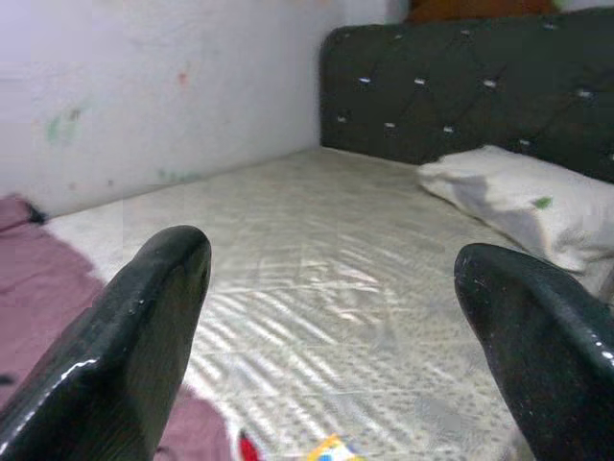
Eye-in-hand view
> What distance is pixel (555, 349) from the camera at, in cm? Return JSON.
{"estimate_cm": 7}
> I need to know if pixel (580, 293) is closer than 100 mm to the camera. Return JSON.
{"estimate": true}
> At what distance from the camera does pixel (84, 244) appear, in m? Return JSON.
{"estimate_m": 1.05}
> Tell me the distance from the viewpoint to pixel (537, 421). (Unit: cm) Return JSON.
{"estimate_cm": 7}
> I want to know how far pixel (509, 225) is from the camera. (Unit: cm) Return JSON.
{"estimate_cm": 102}
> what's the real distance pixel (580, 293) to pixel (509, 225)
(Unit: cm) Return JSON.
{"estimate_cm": 106}
